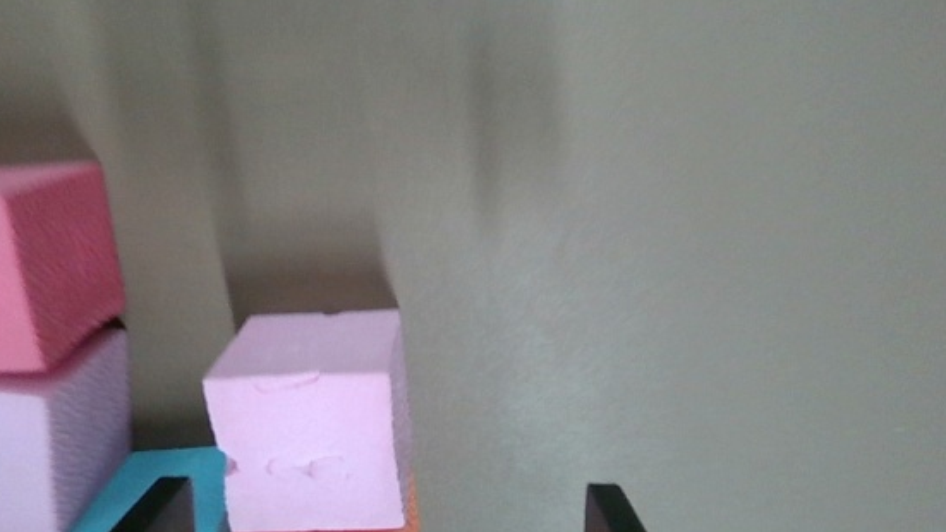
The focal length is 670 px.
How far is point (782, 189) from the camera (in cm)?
24.9
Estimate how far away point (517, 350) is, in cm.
27.1
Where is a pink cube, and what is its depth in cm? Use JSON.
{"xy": [308, 404], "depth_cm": 21.2}
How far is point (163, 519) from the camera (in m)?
0.135
